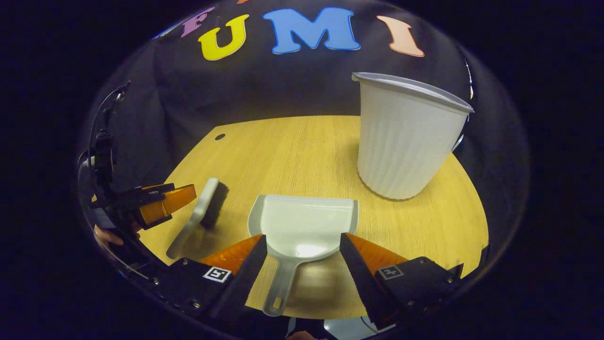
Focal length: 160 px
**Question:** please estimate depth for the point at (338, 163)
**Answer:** 345 millimetres

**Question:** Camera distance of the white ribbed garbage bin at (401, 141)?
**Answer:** 152 millimetres

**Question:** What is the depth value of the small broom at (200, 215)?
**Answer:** 256 millimetres

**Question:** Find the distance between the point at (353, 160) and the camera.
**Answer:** 342 millimetres

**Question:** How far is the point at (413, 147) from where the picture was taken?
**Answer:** 146 millimetres

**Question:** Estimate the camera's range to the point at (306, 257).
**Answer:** 213 millimetres

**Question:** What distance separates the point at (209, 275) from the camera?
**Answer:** 61 millimetres

